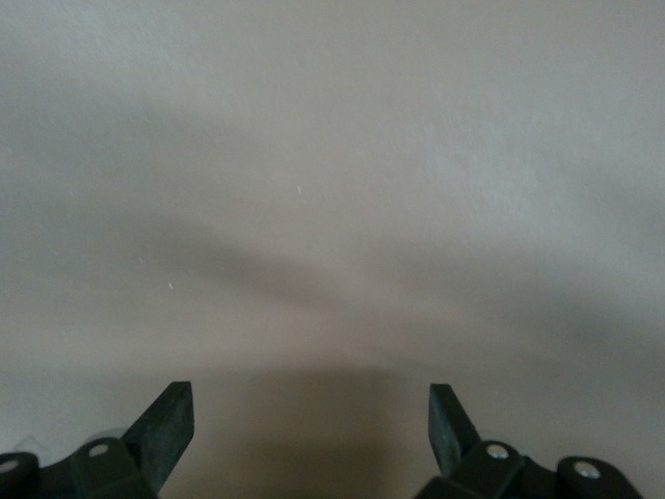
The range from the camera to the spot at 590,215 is 27 cm.
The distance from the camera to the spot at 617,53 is 24 cm.
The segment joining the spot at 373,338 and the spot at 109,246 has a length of 19 cm.
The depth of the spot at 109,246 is 26 cm.
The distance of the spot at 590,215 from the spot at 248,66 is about 24 cm.
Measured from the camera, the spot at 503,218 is 27 cm away.
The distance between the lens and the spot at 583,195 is 27 cm.
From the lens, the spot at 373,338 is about 29 cm away.
